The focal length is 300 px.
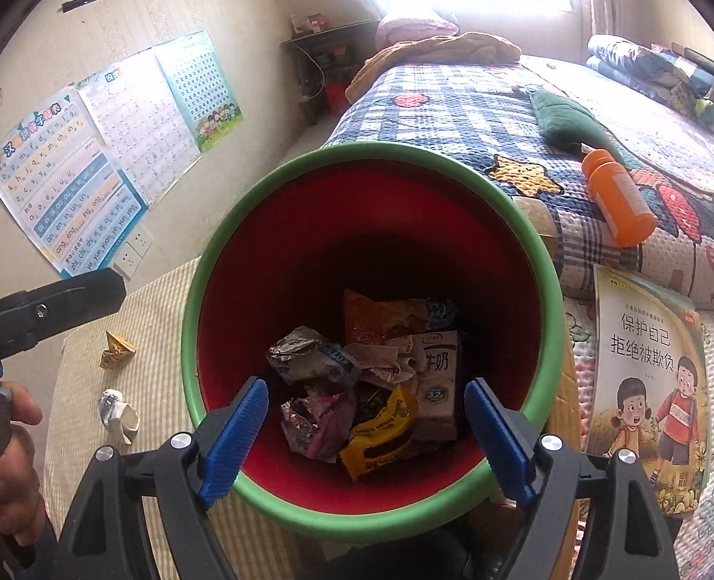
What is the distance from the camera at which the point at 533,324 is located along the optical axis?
0.135m

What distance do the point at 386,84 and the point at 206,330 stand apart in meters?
0.773

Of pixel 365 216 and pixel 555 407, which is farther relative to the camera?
pixel 365 216

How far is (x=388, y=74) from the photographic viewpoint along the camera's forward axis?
2.608 ft

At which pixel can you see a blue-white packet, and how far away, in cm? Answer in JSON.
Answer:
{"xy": [312, 356], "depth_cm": 25.8}

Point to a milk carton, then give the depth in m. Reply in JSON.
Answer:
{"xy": [437, 376], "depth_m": 0.238}

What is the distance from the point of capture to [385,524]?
0.093 meters

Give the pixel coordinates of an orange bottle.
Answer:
[618,198]

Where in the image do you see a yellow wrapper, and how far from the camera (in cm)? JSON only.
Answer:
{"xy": [117, 349], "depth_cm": 30.0}

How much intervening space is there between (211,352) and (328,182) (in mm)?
157

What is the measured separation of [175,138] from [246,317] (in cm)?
110.1

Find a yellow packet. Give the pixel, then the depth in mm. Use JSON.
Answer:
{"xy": [384, 433], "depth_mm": 187}

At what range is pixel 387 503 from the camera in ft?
0.375

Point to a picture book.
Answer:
(649,366)

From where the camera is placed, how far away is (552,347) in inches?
4.21

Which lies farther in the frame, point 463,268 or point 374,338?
point 374,338

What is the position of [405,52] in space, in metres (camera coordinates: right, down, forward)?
(0.182, -0.951, 0.885)

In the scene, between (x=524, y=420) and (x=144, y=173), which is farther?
(x=144, y=173)

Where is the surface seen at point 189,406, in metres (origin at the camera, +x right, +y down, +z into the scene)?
(-0.110, 0.074, 0.159)

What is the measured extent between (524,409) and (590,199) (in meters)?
0.310

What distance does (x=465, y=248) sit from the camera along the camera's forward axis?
0.221 meters

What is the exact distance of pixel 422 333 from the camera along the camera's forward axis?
295 mm

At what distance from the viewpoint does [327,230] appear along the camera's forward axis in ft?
0.870
